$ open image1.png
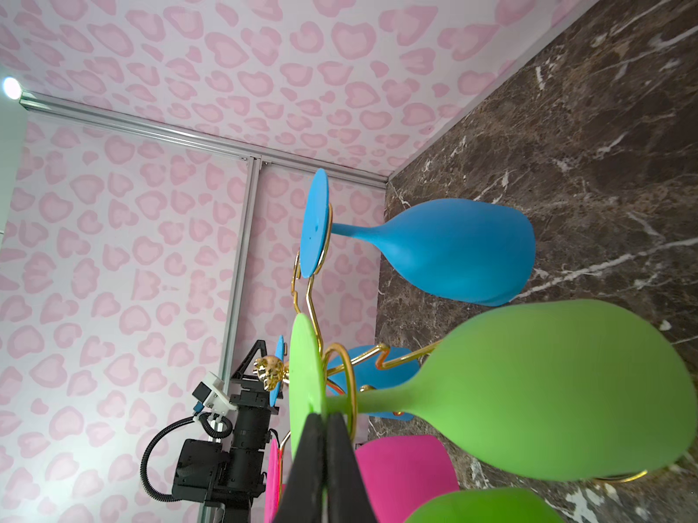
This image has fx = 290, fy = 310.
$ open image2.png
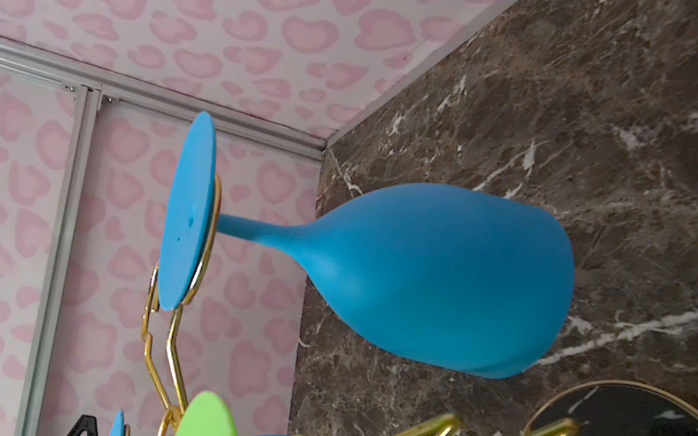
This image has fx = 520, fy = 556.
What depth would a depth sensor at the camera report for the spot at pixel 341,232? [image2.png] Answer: 22.8 centimetres
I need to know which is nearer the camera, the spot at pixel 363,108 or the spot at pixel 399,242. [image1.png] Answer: the spot at pixel 399,242
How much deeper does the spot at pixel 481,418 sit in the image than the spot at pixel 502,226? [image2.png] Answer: 21.7 centimetres
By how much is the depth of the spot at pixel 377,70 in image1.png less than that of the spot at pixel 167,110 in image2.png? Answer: 28.4 centimetres
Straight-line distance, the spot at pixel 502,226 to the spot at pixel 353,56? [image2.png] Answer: 52.7 centimetres
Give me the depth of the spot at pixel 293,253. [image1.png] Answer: 84.2 centimetres
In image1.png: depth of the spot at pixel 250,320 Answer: 78.4 centimetres
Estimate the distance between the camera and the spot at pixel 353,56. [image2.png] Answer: 72.8 centimetres
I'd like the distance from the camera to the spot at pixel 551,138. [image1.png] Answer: 40.3 centimetres
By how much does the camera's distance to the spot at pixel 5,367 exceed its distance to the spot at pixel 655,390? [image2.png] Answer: 31.1 centimetres
